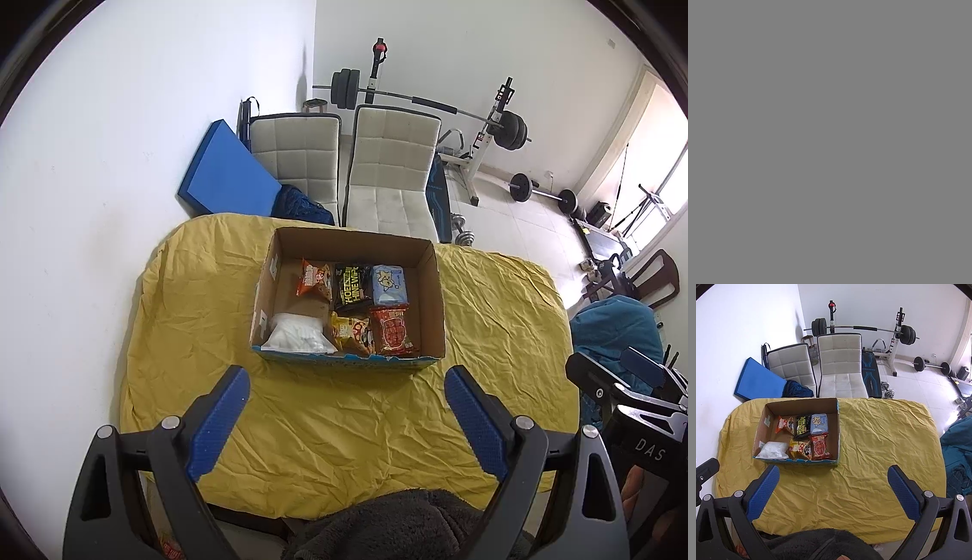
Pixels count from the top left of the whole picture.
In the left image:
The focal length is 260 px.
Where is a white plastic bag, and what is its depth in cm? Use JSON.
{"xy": [297, 337], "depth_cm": 41.1}
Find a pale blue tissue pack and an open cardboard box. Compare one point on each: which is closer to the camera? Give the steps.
Pale blue tissue pack: pixel (389, 284), depth: about 52.8 cm
Open cardboard box: pixel (434, 297), depth: about 47.6 cm
Depths: 47.6 < 52.8
Closer: open cardboard box
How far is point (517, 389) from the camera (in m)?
0.475
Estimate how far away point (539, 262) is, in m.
1.631
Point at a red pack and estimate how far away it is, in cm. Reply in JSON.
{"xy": [394, 329], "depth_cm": 49.2}
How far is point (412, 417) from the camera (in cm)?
44.2
